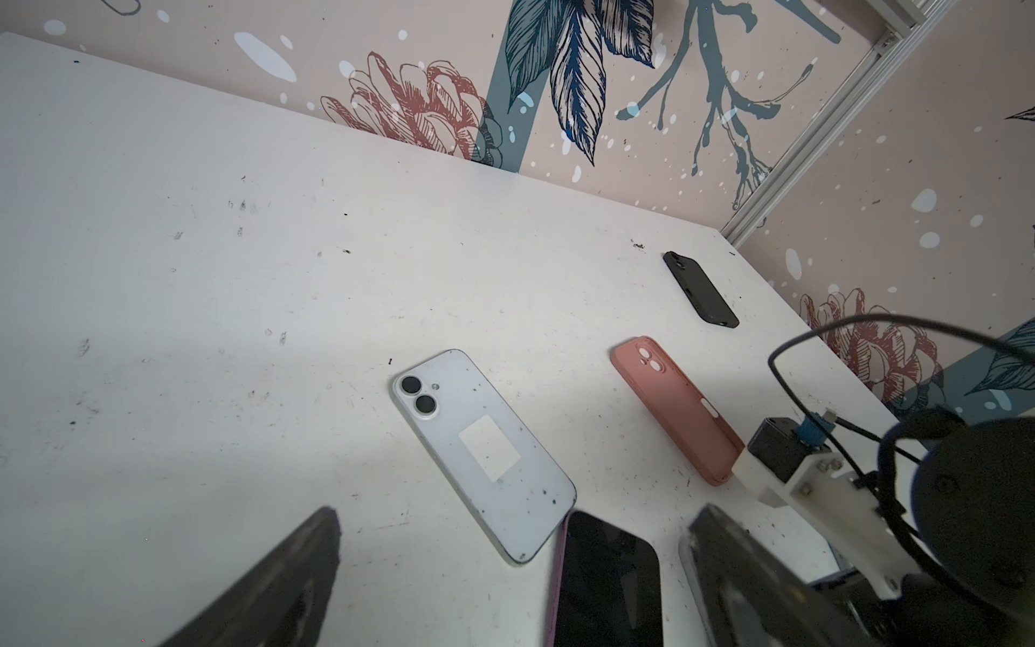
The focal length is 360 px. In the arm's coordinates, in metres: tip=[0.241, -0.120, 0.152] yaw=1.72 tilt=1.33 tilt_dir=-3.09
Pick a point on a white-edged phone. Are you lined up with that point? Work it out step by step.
White-edged phone: pixel (504, 475)
Spot straight below the gripper: (405, 637)
Offset right in the picture ≈ 0.049 m
Offset up in the picture ≈ 0.083 m
Picture right, in the arm's axes = (cos(yaw), sin(yaw)) = (cos(1.72), sin(1.72)) = (-0.149, 0.989)
Picture up, in the arm's axes = (-sin(yaw), cos(yaw)) = (-0.989, -0.149)
Move = offset right × picture right + offset up × picture up = 0.049 × (-0.149, 0.989) + 0.083 × (-0.989, -0.149) = (-0.089, 0.036) m
Target = tip + move = (0.241, -0.120) + (-0.089, 0.036) = (0.152, -0.084) m
Distance to move = √((-0.089)² + 0.036²) = 0.096 m
Lined up (within 0.02 m)? 0.096 ≥ 0.02, so no
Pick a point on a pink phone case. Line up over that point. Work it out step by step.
Pink phone case: pixel (684, 412)
Spot straight below the gripper: (405, 637)
Offset right in the picture ≈ 0.247 m
Offset up in the picture ≈ 0.180 m
Picture right, in the arm's axes = (cos(yaw), sin(yaw)) = (cos(1.72), sin(1.72)) = (-0.149, 0.989)
Picture up, in the arm's axes = (-sin(yaw), cos(yaw)) = (-0.989, -0.149)
Move = offset right × picture right + offset up × picture up = 0.247 × (-0.149, 0.989) + 0.180 × (-0.989, -0.149) = (-0.215, 0.217) m
Target = tip + move = (0.241, -0.120) + (-0.215, 0.217) = (0.026, 0.097) m
Distance to move = √((-0.215)² + 0.217²) = 0.305 m
Lined up before the move (within 0.02 m)? 0.305 ≥ 0.02, so no
